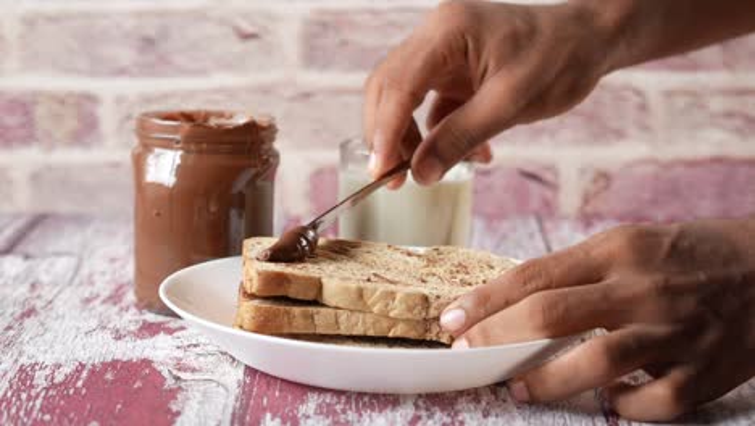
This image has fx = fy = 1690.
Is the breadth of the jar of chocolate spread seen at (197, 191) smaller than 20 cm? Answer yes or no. Yes.
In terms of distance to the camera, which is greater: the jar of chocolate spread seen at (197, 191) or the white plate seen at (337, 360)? The jar of chocolate spread.
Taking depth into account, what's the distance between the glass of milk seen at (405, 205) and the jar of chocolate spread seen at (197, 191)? 15.1 cm.
